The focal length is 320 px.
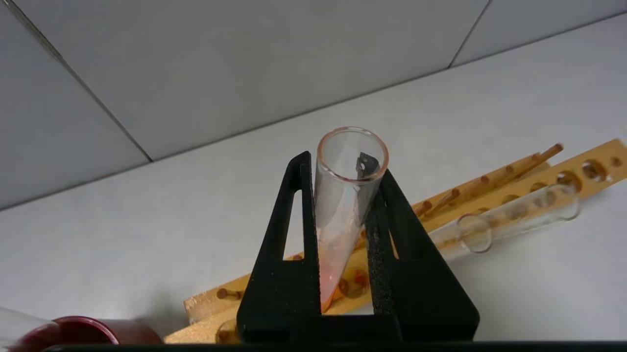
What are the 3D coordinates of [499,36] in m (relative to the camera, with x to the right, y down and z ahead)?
(0.246, -0.178, 0.406)

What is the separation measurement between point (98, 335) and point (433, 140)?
1.216 ft

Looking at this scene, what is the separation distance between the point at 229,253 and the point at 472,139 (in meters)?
0.309

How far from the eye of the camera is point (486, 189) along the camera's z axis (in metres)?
0.279

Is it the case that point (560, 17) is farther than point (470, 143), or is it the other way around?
point (560, 17)

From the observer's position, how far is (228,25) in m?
0.238

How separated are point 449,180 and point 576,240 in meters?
0.143

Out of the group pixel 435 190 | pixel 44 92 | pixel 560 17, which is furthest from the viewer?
pixel 560 17

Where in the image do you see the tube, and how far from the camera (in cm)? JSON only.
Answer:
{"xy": [343, 205], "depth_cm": 10.5}

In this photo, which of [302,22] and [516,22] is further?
[516,22]

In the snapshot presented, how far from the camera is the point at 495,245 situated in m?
0.328

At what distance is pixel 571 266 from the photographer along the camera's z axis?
1.056 ft

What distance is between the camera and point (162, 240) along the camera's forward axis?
31.5 cm

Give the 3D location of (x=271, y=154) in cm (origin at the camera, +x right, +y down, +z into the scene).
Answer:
(-4.5, -2.2, 36.0)

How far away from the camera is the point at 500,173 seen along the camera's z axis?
0.282m

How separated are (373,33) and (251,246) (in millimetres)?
243

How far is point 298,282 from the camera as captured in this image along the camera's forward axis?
0.248 feet

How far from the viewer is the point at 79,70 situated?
224 mm
